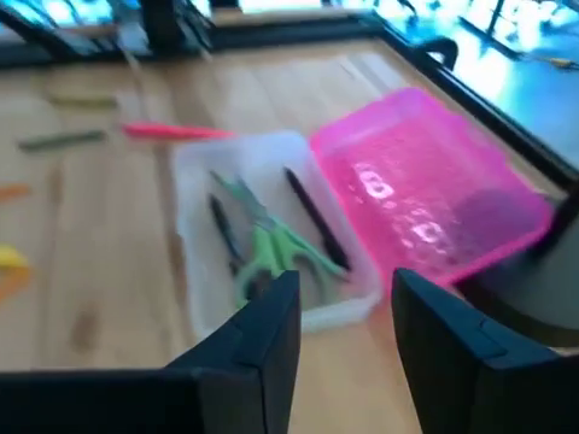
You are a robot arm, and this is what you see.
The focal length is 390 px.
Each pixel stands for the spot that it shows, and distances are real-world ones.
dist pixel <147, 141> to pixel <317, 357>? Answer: 312 mm
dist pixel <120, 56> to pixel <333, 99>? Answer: 321 mm
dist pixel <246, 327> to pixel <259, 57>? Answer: 606 mm
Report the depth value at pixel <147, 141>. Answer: 450 mm
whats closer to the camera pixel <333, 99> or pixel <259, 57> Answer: Pixel <333, 99>
